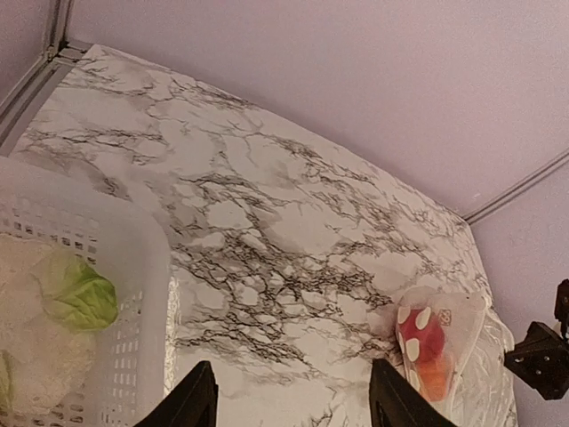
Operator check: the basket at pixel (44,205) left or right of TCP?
left
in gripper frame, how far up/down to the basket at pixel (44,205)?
up 34 millimetres
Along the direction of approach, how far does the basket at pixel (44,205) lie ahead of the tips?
around 75 millimetres
